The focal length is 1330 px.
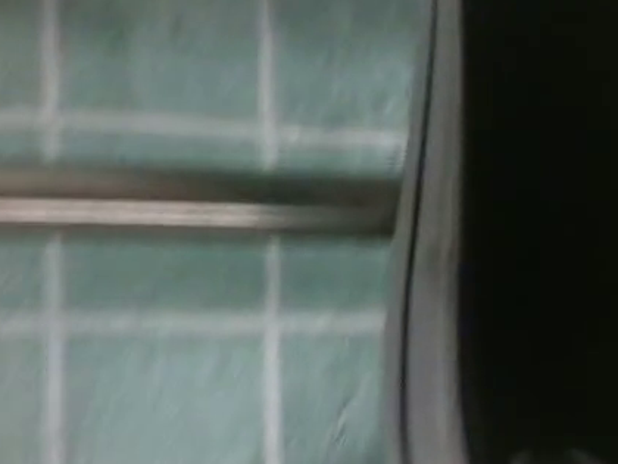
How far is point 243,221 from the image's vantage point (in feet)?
0.920

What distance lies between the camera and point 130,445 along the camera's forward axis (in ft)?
0.863

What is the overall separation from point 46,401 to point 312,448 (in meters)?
0.057

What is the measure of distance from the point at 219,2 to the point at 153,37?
18 millimetres

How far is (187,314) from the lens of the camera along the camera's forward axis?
0.273m

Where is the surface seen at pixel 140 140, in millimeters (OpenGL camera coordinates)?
(-35, 19, -275)

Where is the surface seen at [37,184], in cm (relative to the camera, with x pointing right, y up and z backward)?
(-5.4, 0.9, -26.4)

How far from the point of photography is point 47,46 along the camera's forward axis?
271mm

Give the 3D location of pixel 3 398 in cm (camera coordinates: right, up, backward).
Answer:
(-5.9, -3.2, -25.4)

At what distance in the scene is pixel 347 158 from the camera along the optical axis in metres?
0.293

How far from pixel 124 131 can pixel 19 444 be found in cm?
6.7

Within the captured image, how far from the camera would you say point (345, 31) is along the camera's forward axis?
0.300 metres

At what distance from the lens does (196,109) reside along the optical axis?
281 mm

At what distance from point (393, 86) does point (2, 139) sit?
0.296ft

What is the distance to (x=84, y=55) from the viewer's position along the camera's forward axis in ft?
0.898

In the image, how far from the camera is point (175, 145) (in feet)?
0.909
